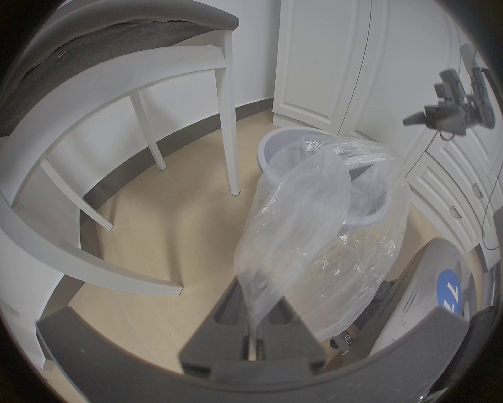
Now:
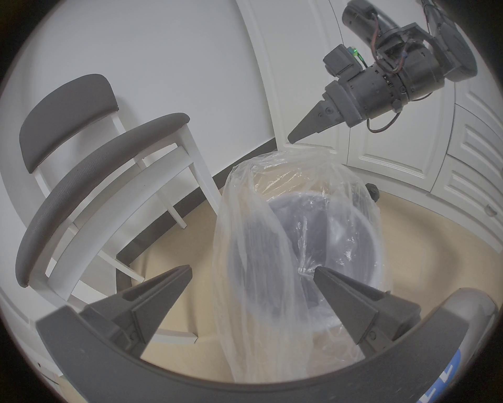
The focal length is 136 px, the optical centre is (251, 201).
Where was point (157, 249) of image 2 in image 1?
[128, 193]
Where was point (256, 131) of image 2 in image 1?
[253, 86]
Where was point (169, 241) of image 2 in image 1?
[144, 183]
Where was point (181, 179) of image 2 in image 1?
[167, 114]
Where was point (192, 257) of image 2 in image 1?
[175, 199]
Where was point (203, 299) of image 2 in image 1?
[188, 242]
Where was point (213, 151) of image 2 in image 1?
[207, 93]
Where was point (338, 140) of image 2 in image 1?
[335, 112]
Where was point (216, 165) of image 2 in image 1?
[207, 109]
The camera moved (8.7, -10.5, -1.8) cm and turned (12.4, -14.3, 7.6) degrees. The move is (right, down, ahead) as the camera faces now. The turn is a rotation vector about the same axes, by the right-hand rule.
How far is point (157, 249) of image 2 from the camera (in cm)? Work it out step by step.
Same point in image 1: (128, 193)
Lens distortion: too large to triangulate
Depth ~ 56.7 cm
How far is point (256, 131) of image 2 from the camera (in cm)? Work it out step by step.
Same point in image 1: (253, 86)
Lens distortion: too large to triangulate
Depth ~ 87.9 cm
